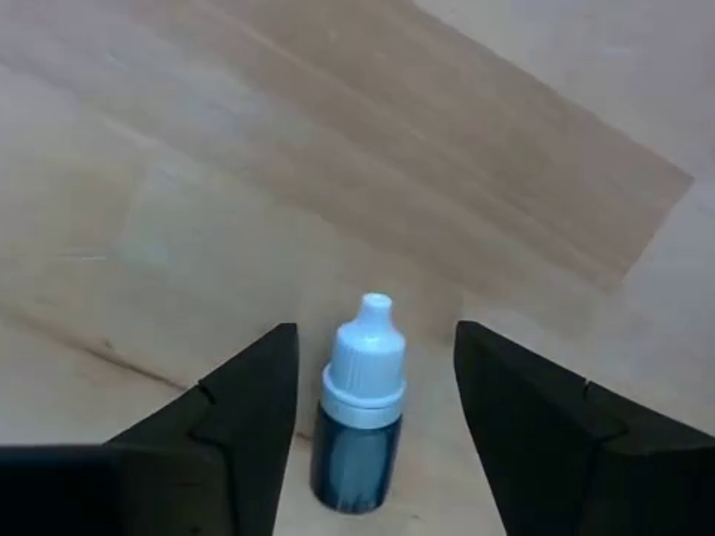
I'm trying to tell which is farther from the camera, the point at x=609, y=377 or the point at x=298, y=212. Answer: the point at x=609, y=377
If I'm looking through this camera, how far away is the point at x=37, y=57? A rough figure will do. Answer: 85 mm
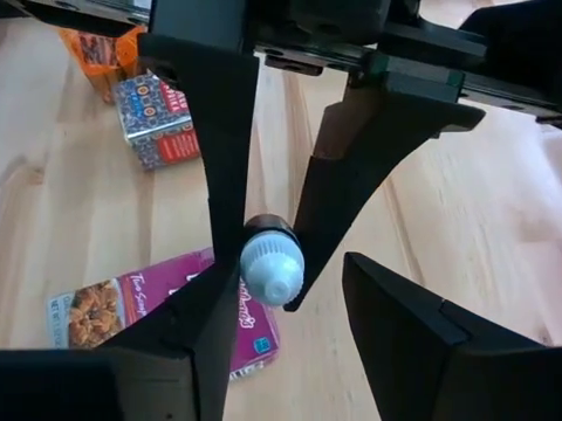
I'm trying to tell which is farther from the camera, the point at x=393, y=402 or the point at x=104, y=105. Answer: the point at x=104, y=105
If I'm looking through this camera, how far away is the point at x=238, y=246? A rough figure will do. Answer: 114 mm
